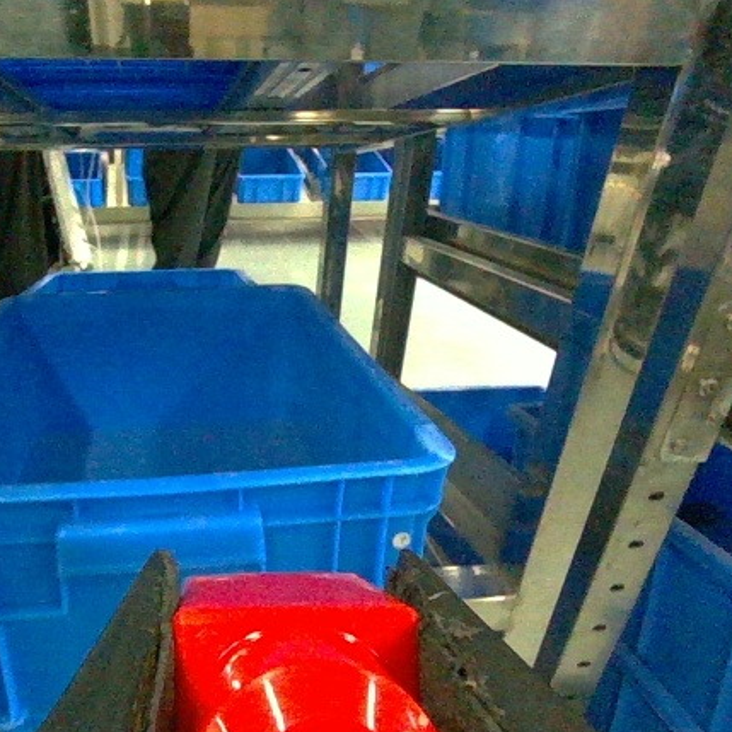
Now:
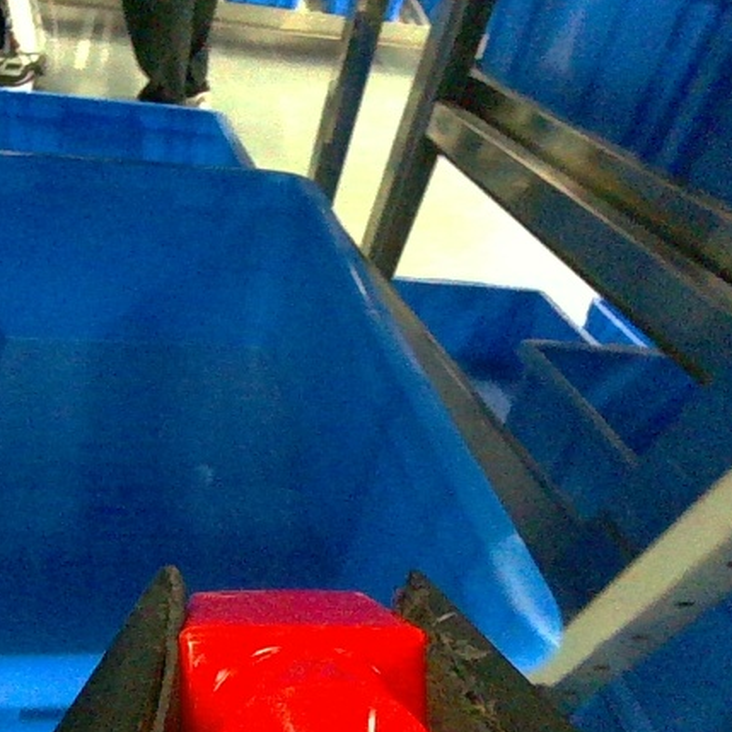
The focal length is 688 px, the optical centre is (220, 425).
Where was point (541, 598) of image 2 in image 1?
[446, 444]
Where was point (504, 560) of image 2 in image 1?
[426, 434]
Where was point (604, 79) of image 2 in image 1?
[521, 198]
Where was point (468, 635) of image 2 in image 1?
on the gripper
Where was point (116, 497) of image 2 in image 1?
hidden
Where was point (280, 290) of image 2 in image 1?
[294, 369]
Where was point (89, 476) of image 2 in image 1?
hidden
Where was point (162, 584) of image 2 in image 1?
on the gripper
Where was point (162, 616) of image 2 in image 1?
on the gripper
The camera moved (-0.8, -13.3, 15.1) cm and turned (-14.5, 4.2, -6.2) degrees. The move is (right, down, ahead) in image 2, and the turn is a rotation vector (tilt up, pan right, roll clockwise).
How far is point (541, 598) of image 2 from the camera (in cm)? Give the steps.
Same point in image 1: (446, 444)
Lens distortion: small
Without the rotation = (446, 444) rotated by (14.5, -4.2, 6.2) degrees = (401, 291)
Parallax in y = 291 − 598 = -307 px
Pixels from centre = 291 − 425 = -134 px
Depth = (focal length × move down − pixels from centre × move ahead) / parallax = (688 × (-13.3) − (-134) × 15.1) / (-307) = (-9150.4 − (-2023.4)) / (-307) = -7127 / (-307) = 23.2 cm
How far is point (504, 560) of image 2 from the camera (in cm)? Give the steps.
Same point in image 1: (426, 434)
Lens distortion: small
Without the rotation = (426, 434) rotated by (14.5, -4.2, 6.2) degrees = (384, 278)
Parallax in y = 278 − 560 = -282 px
Pixels from centre = 278 − 425 = -147 px
Depth = (focal length × move down − pixels from centre × move ahead) / parallax = (688 × (-13.3) − (-147) × 15.1) / (-282) = (-9150.4 − (-2219.7)) / (-282) = -6930.7 / (-282) = 24.6 cm
